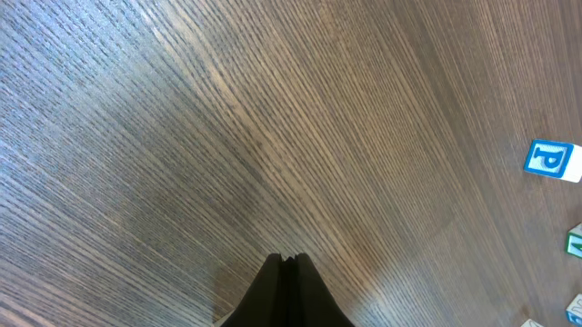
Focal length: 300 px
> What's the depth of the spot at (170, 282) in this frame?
15 centimetres
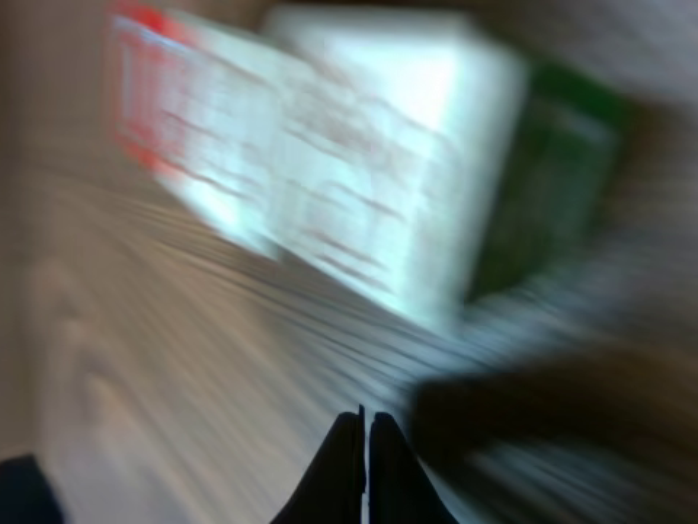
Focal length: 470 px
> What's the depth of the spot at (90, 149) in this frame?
24 centimetres
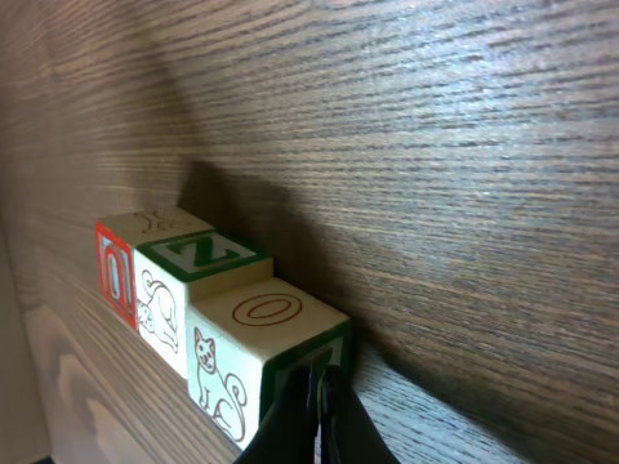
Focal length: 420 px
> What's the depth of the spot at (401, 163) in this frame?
9 centimetres
